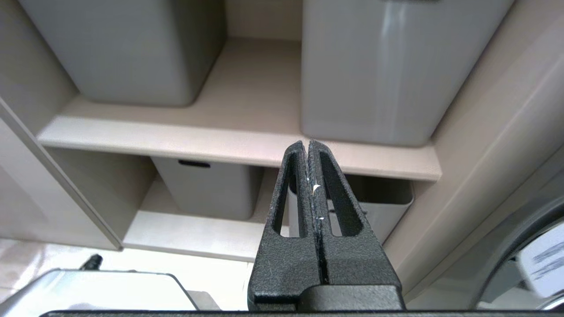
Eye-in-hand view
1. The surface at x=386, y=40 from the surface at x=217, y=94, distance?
35.5 cm
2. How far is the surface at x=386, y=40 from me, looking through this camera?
34.0 cm
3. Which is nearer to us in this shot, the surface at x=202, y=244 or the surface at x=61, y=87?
the surface at x=61, y=87
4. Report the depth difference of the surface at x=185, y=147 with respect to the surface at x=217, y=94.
-9.2 cm
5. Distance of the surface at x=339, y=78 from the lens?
39.1 cm
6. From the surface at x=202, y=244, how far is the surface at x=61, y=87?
49.4 cm
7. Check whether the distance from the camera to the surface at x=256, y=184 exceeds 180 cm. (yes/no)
no
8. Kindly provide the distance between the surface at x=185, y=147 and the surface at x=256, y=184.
33.0 cm
